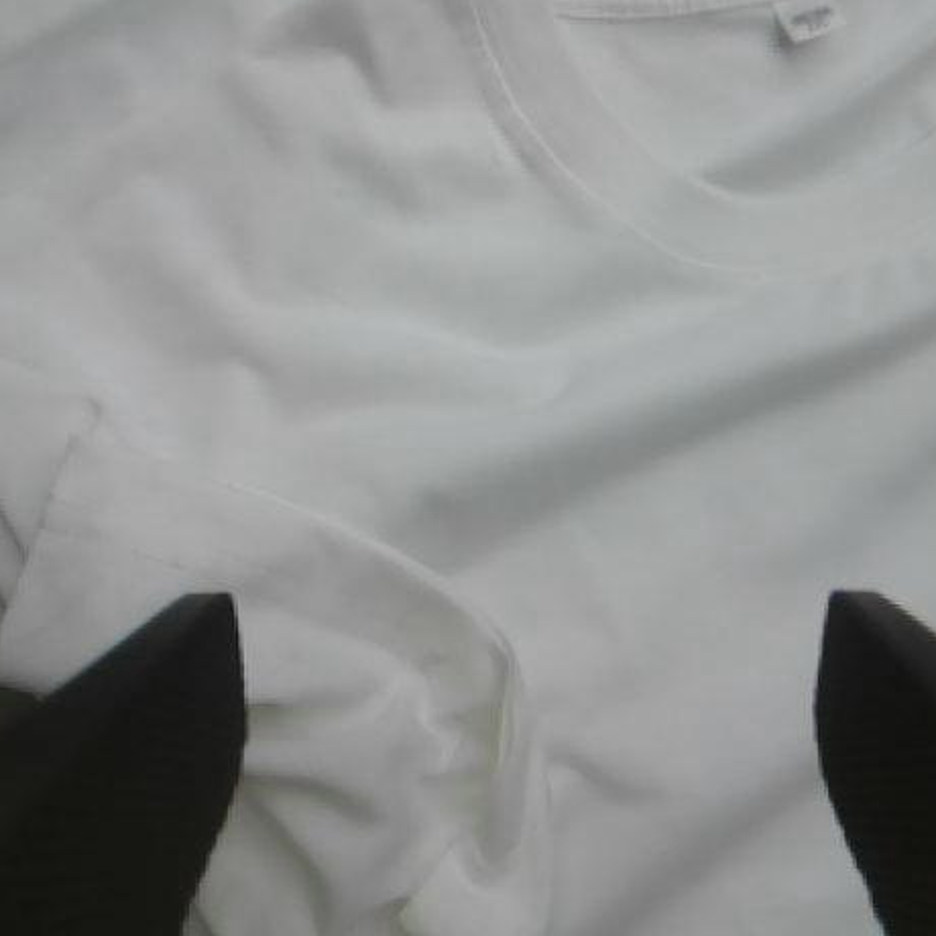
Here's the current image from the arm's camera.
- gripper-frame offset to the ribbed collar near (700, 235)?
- 1.8 inches to the right, 0.7 inches up and 6.3 inches forward in the gripper frame.
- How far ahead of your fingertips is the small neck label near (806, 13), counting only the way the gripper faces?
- Close to 7.5 inches.
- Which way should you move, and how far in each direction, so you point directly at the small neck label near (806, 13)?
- 2.9 inches to the right and 2.8 inches up to line up with the small neck label near (806, 13).
